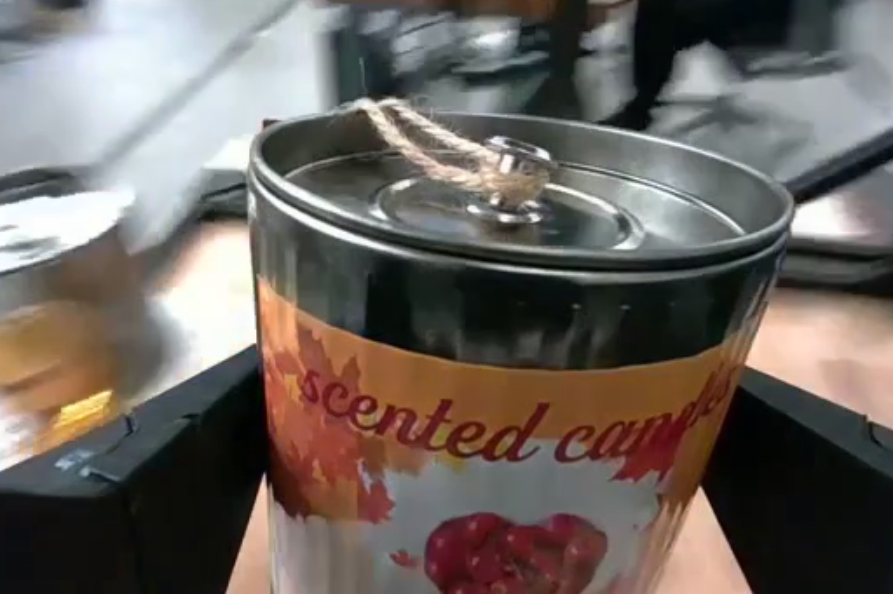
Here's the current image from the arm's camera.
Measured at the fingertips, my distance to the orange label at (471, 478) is 4.5 centimetres.
